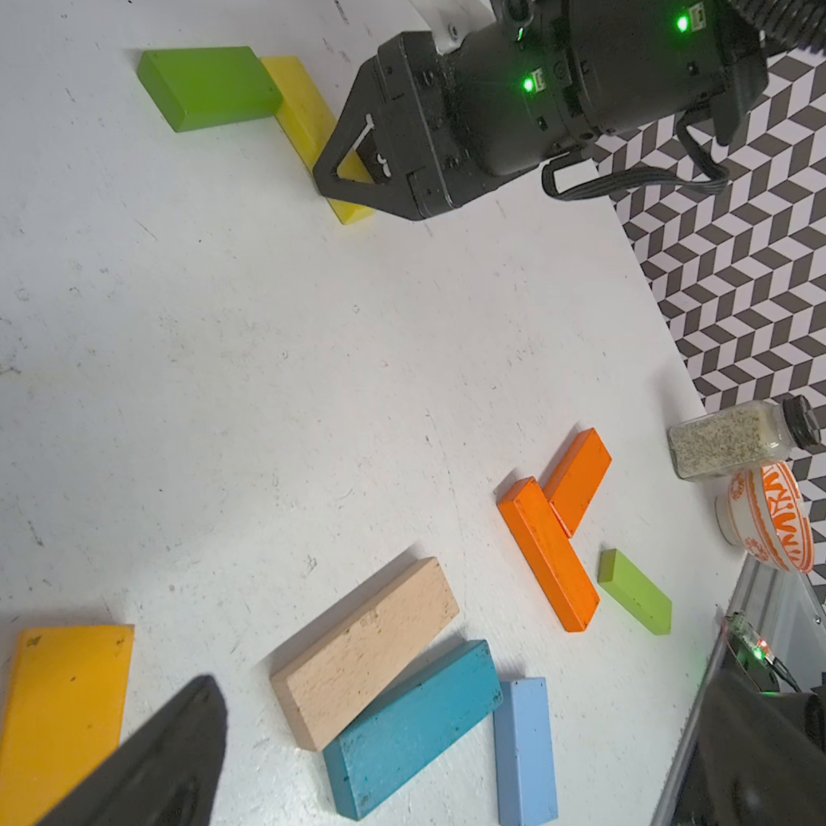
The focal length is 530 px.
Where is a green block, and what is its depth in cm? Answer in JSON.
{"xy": [211, 86], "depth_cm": 25.6}
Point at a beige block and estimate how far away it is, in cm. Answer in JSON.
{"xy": [327, 685], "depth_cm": 21.2}
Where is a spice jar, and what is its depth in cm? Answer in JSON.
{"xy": [748, 436], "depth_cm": 45.9}
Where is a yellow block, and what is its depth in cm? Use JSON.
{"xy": [61, 728], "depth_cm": 15.4}
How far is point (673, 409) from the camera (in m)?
0.544
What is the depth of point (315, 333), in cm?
27.4
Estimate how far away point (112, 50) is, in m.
0.245
